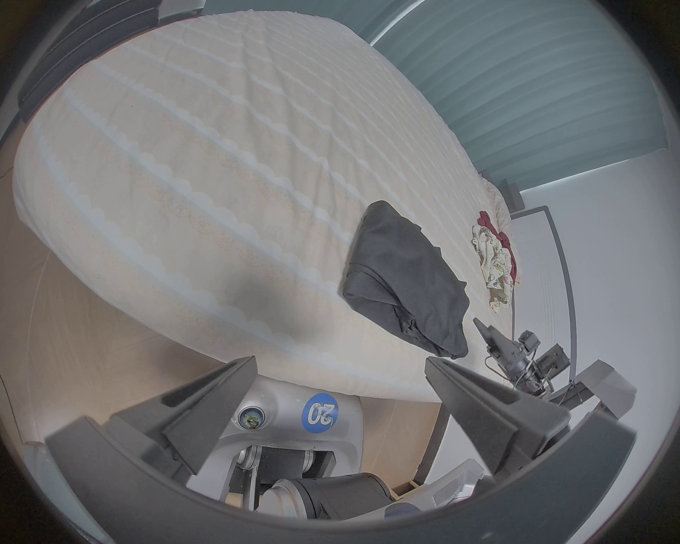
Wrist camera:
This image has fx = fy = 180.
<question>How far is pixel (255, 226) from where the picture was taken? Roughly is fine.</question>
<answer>179 millimetres</answer>
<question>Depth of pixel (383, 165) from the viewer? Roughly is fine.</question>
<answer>332 millimetres</answer>
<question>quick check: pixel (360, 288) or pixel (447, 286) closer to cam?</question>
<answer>Pixel (360, 288)</answer>
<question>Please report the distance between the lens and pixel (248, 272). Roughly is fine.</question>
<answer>169 millimetres</answer>
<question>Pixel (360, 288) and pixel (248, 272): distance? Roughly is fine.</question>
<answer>122 millimetres</answer>
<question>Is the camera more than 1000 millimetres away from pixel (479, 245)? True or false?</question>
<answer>False</answer>
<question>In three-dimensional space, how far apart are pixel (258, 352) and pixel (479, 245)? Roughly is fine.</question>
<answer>757 millimetres</answer>
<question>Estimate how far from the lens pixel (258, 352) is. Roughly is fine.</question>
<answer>167 millimetres</answer>
